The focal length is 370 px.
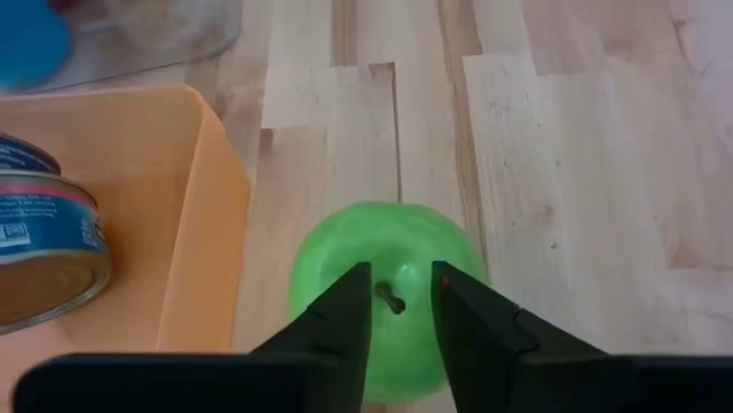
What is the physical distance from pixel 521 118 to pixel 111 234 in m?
0.255

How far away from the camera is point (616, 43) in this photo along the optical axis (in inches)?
9.14

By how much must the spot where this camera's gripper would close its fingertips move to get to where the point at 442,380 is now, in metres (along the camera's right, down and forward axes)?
(0.013, 0.036, 0.009)

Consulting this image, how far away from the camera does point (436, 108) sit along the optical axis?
9.02 inches

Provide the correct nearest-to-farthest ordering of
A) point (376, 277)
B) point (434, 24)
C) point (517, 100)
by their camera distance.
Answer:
1. point (376, 277)
2. point (517, 100)
3. point (434, 24)

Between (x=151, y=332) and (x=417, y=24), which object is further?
(x=417, y=24)

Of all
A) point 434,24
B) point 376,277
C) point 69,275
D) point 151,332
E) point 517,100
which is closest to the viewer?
point 376,277

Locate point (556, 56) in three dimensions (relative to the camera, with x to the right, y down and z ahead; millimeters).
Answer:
(118, -97, 233)

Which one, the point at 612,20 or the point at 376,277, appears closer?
the point at 376,277

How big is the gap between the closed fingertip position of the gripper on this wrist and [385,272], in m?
0.016

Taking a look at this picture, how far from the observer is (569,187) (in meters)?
0.203

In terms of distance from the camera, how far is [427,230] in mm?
132

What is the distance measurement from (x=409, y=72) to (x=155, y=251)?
0.624ft

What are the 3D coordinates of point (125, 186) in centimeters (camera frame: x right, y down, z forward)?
(-15.2, -1.4, 23.0)

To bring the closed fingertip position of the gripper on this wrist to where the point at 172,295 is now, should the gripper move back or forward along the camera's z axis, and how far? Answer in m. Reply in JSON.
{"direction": "forward", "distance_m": 0.025}

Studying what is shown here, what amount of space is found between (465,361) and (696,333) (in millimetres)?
163

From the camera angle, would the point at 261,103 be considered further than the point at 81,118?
Yes

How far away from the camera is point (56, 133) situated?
197mm

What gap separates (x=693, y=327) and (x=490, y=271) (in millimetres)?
94

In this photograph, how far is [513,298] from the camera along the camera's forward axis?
18.5 cm

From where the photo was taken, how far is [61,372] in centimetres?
3.5

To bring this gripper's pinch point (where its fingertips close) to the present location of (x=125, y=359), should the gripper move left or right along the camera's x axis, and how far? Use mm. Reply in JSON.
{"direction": "left", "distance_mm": 33}

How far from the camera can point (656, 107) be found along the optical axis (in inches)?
8.41

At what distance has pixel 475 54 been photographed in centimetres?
24.0

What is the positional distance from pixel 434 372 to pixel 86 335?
0.644 feet

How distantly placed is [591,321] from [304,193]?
0.164 metres

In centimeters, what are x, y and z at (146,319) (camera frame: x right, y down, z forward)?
(-12.2, 6.0, 20.1)
